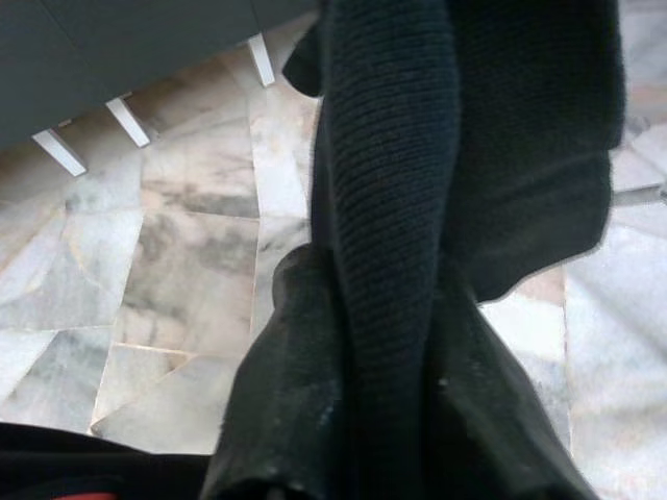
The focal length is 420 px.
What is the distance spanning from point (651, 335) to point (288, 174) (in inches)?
31.71

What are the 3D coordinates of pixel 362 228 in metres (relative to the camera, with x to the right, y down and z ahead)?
(0.004, -0.003, 0.061)

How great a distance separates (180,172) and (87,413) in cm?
59.0

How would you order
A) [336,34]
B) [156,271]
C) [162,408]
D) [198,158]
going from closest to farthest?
[336,34] < [162,408] < [156,271] < [198,158]

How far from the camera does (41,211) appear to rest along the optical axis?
42.48 inches

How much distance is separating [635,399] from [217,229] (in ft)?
2.858

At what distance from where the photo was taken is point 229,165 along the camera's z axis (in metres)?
1.070

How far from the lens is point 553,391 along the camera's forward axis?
2.345 ft

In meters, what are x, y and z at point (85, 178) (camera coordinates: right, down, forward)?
(-0.661, -0.198, 1.116)

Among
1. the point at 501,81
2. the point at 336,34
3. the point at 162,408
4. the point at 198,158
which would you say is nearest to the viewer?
the point at 336,34

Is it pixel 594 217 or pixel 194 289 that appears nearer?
pixel 594 217

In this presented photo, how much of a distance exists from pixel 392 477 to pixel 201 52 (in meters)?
1.042

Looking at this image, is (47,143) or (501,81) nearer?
(501,81)

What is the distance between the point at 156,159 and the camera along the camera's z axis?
1.114 m

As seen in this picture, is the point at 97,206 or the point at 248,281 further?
the point at 97,206

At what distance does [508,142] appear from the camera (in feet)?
0.290

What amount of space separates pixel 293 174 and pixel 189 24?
0.384m

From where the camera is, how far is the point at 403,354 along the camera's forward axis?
5.9cm

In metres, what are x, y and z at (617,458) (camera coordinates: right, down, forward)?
(0.445, 0.323, 0.658)

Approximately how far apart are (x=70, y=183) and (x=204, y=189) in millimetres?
391

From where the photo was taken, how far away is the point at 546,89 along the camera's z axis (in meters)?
0.082

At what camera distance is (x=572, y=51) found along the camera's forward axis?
0.079 metres

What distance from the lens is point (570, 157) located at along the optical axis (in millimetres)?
91
